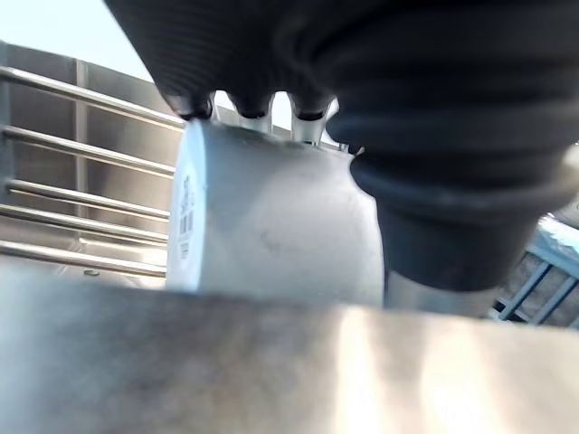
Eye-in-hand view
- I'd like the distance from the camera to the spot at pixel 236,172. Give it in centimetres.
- approx. 9.9 centimetres
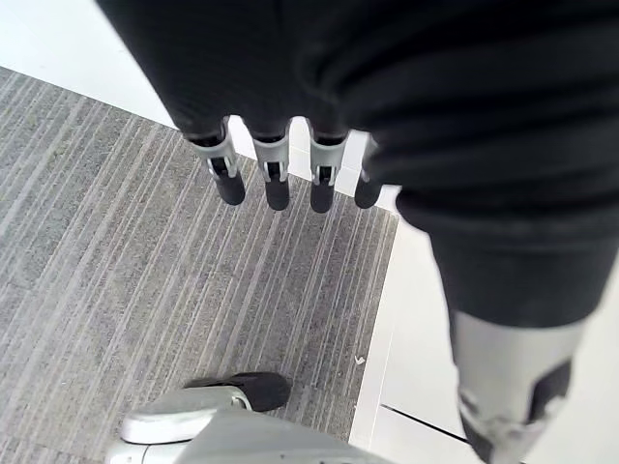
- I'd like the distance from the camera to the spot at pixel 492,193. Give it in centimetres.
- approx. 6.3 centimetres
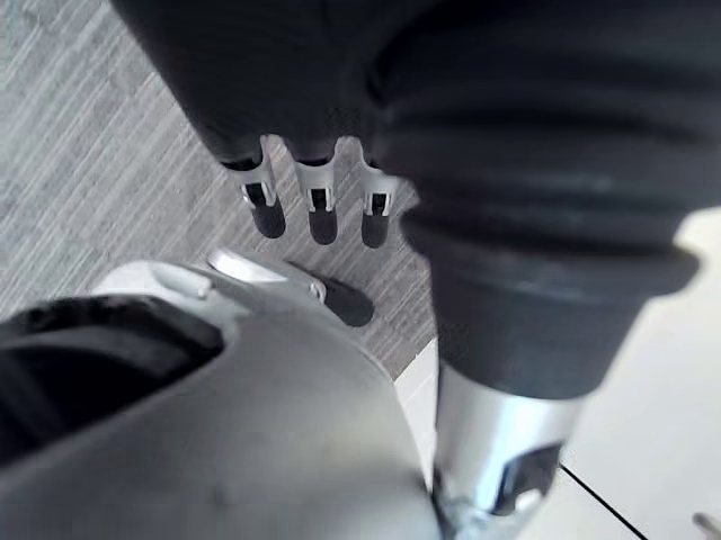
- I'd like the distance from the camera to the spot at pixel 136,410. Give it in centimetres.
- approx. 8.1 centimetres
